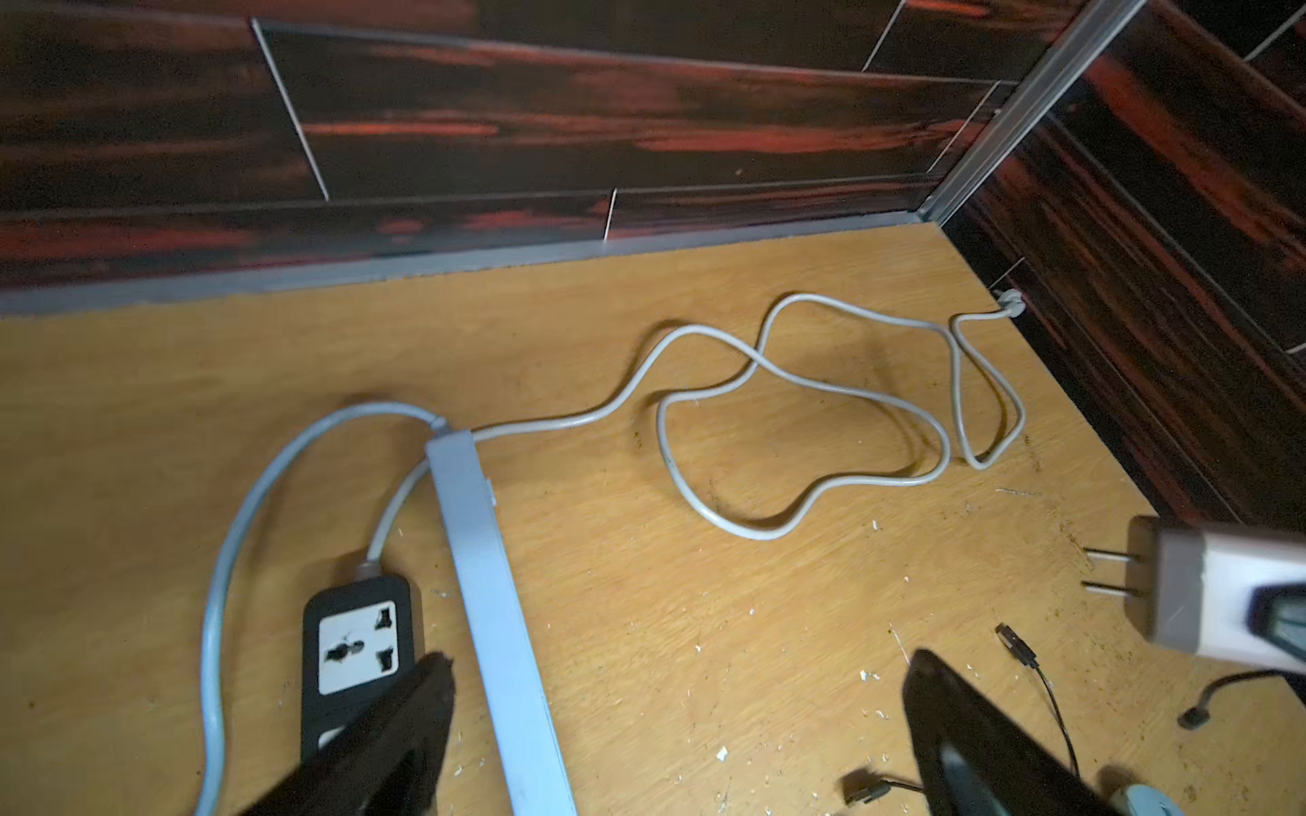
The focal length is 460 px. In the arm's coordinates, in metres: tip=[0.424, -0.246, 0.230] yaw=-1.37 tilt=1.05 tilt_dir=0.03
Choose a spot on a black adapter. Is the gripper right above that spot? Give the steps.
Black adapter: pixel (364, 616)
Where the gripper would land: (564, 699)
Error right in the picture: about -0.111 m
Error up in the picture: about 0.034 m
Picture right, in the arm's axes = (cos(yaw), sin(yaw)) = (cos(-1.37), sin(-1.37)) = (0.199, -0.980)
Picture up, in the arm's axes = (-sin(yaw), cos(yaw)) = (0.980, 0.199)
Move = error right * picture right + error up * picture up = -0.111 * (0.199, -0.980) + 0.034 * (0.980, 0.199) = (0.011, 0.116) m
New position = tip + move = (0.424, -0.246) + (0.011, 0.116) = (0.435, -0.130) m
Distance to move = sqrt(0.011^2 + 0.116^2) = 0.117 m
Lined up (within 0.02 m)? 0.117 >= 0.02, so no
